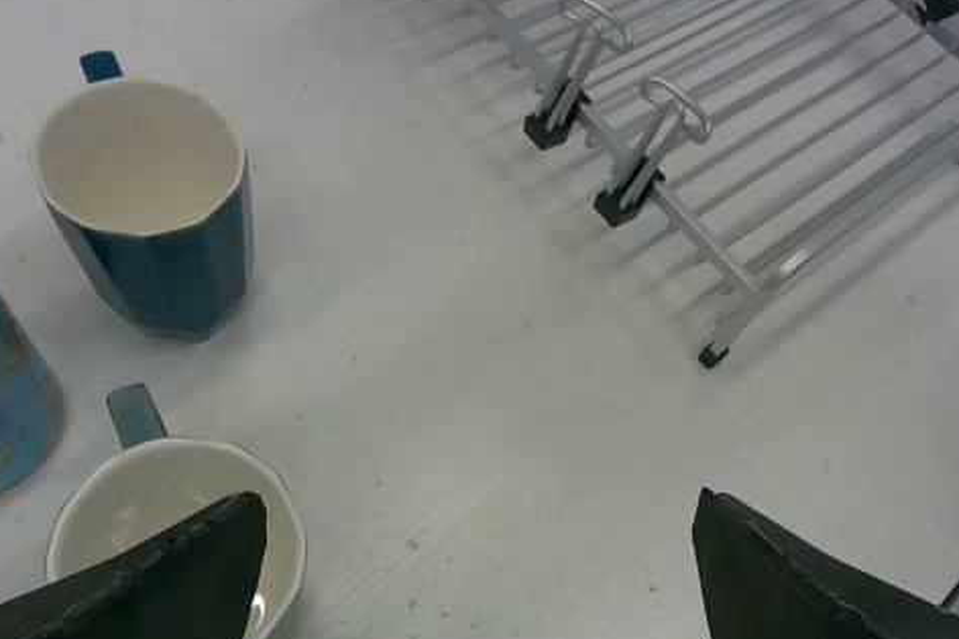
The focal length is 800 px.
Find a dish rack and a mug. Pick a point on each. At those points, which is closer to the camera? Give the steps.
Dish rack: pixel (768, 64), depth ≈ 59.0 cm
Mug: pixel (139, 163), depth ≈ 32.9 cm
Comparison: 32.9 < 59.0
Closer: mug
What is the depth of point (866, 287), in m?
0.520
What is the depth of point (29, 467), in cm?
36.2
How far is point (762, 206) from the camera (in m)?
0.529
